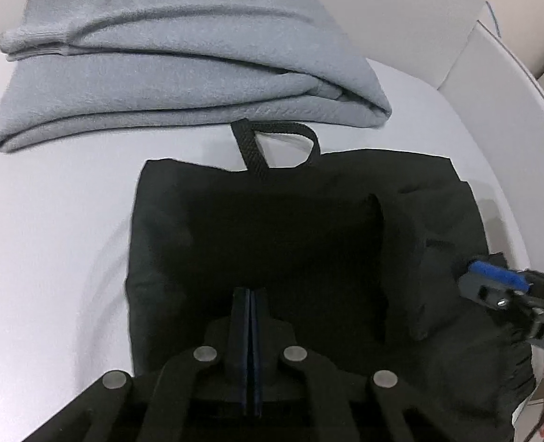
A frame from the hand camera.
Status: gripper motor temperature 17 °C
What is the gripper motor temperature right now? 17 °C
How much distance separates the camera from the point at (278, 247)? The point at (278, 247) is at a depth of 16.8 cm.
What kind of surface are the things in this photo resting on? They are resting on a plain, smooth white surface.
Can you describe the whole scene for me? A piece of black fabric with a small loop at its top edge lies on a white surface, with folded gray fabric behind it. Dark gripper parts with round metal fasteners reach in from the bottom, and part of a device with a blue section shows at the right edge.
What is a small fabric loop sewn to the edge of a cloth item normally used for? It is normally used for hanging the item on a hook or peg.
